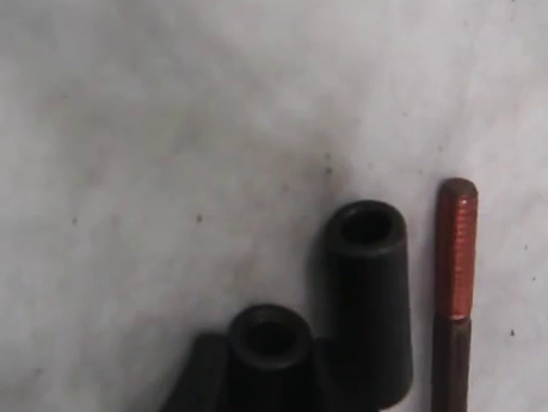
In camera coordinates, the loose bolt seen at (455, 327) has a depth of 13.8 centimetres.
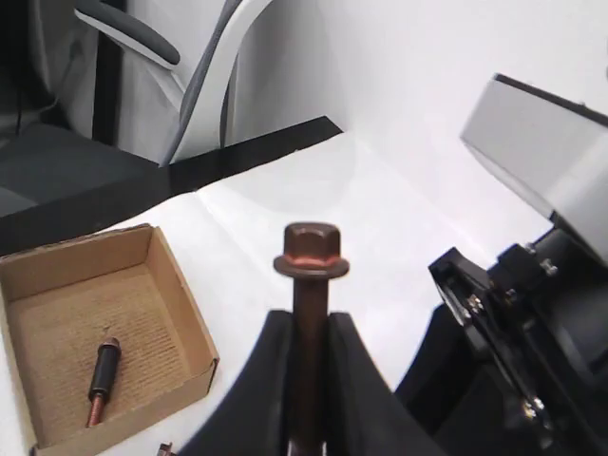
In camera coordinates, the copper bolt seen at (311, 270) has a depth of 10.1 centimetres.
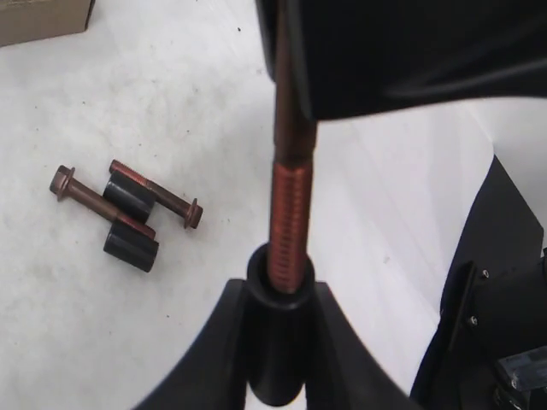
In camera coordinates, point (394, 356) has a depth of 32.4 centimetres.
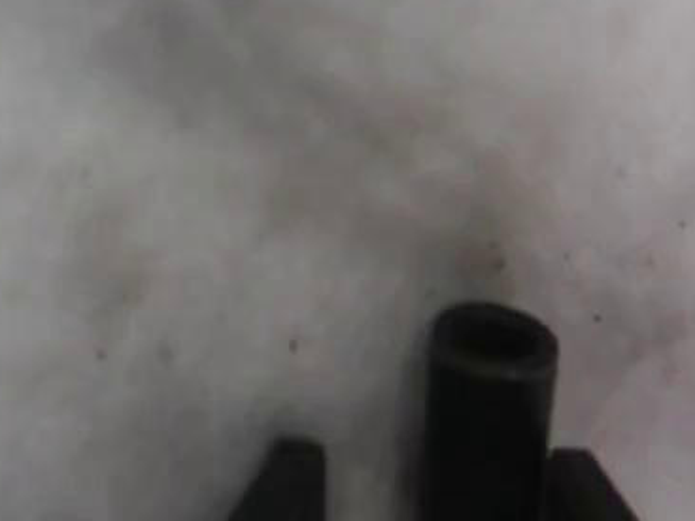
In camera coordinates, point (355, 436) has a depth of 12.5 centimetres.
